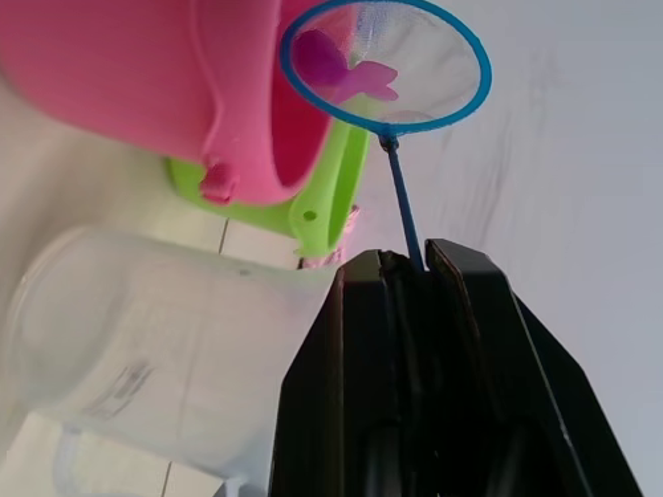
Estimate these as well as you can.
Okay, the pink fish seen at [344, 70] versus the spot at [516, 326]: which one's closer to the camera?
spot at [516, 326]
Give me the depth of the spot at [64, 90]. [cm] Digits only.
15.4
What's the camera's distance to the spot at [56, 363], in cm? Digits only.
21.9
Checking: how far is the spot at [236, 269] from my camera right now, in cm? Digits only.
23.1
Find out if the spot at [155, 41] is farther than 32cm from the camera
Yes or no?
No.
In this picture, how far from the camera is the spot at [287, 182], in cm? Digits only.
19.7
